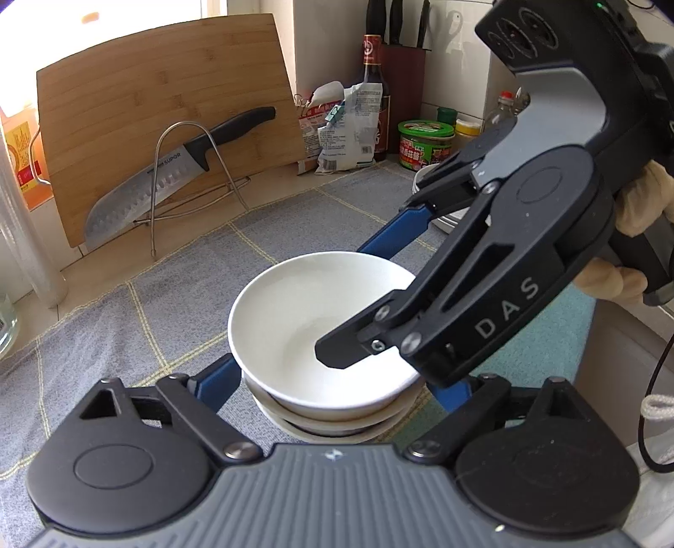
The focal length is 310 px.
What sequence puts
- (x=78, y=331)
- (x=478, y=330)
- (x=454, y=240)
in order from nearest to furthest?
1. (x=478, y=330)
2. (x=454, y=240)
3. (x=78, y=331)

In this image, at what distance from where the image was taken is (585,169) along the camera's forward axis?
0.199 feet

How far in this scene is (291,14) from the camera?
392 millimetres

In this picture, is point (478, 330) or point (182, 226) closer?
point (478, 330)

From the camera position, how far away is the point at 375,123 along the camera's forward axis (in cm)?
48.8

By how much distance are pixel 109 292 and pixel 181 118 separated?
23.1 cm

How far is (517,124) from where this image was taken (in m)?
0.12

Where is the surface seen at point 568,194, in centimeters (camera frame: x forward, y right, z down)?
(6.2, 6.1, -2.3)

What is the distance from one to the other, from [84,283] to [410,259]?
415 mm

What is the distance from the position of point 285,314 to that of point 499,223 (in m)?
0.14

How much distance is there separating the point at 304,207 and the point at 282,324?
0.28 m

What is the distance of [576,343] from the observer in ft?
0.80

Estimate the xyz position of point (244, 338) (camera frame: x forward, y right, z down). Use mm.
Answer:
(155, -45, 28)

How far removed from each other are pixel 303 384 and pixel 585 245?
146 mm

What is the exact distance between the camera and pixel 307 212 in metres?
0.42

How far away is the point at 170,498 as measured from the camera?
0.04 meters

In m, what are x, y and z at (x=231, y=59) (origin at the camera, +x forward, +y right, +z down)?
(0.335, -0.140, -0.306)

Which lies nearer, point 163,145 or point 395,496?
point 395,496

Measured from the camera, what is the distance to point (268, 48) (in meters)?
0.36

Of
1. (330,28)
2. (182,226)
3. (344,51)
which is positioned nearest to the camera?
(182,226)

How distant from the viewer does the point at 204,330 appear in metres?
0.27

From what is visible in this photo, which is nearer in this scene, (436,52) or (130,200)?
(130,200)

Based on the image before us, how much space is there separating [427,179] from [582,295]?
0.916 feet
